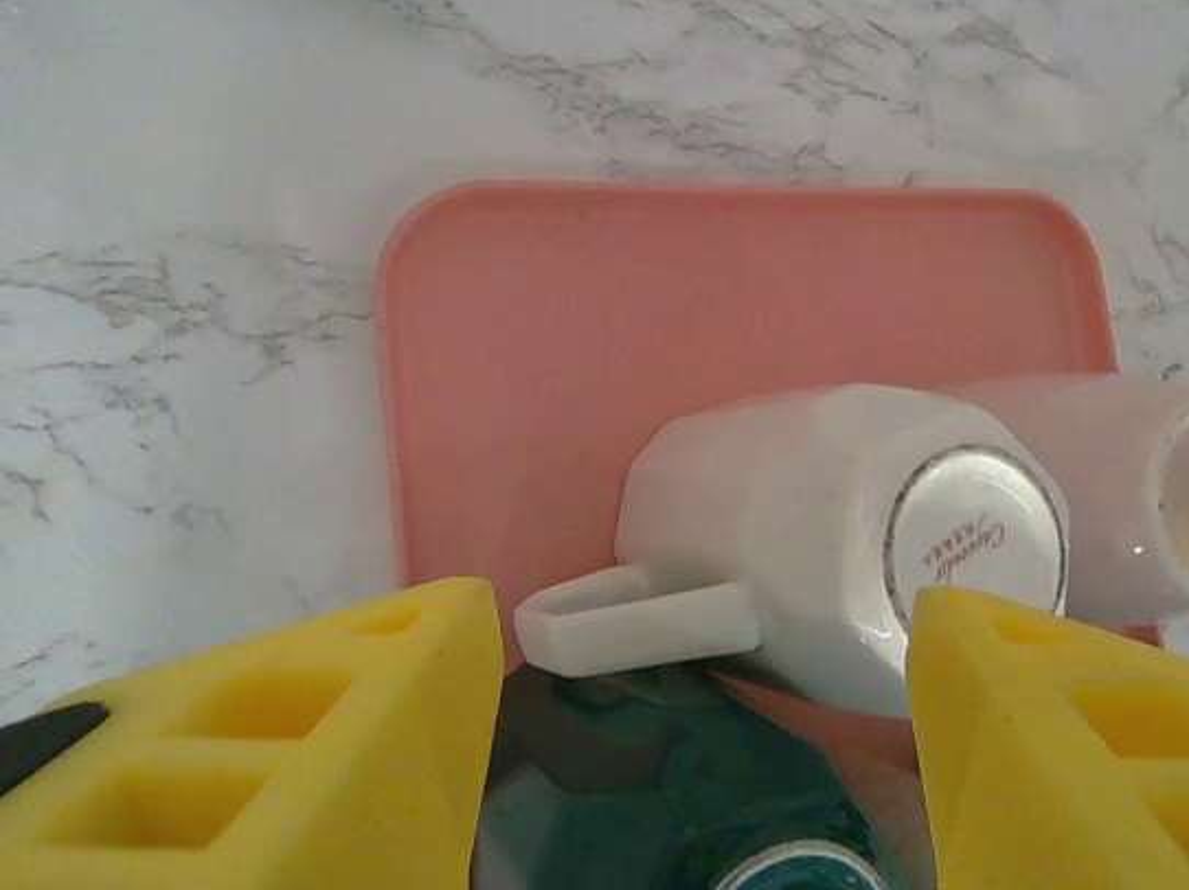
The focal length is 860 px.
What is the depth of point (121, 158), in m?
0.223
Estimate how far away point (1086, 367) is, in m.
0.340
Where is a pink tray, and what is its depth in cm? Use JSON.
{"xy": [562, 318], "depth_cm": 26.0}
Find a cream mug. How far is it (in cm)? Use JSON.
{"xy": [786, 522], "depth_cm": 17.5}
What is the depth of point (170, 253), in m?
0.225
